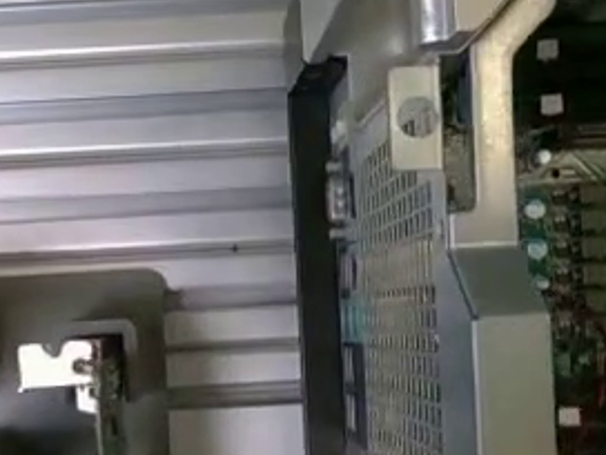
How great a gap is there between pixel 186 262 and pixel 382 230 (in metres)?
0.107

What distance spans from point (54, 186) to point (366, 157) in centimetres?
13.5

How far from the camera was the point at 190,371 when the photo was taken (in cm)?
35.4

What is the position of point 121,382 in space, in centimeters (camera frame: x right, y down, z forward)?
(-6.5, 5.5, 30.8)

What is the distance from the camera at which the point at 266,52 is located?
37.1cm

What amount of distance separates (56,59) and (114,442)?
164 mm

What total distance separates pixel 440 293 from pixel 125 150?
0.182m

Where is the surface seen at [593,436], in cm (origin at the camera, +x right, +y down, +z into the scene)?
(11.2, 8.1, 35.0)

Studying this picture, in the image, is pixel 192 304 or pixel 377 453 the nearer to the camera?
pixel 377 453

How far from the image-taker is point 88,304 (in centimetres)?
34.4

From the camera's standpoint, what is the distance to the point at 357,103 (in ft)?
1.019

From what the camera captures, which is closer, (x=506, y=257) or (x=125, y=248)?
(x=506, y=257)

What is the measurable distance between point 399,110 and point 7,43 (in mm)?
208

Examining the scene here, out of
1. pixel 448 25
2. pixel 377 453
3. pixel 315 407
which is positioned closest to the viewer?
pixel 448 25

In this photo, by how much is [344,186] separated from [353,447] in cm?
9.8

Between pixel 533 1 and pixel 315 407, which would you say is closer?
pixel 533 1

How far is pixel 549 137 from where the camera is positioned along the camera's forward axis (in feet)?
1.190

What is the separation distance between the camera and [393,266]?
26.6cm

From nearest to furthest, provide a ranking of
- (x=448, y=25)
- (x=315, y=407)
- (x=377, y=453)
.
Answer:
1. (x=448, y=25)
2. (x=377, y=453)
3. (x=315, y=407)

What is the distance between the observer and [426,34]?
212mm

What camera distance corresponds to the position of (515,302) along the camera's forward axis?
0.200 meters

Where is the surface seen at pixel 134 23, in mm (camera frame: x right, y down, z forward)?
(-69, -83, 366)

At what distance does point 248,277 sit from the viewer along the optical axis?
36.1 centimetres
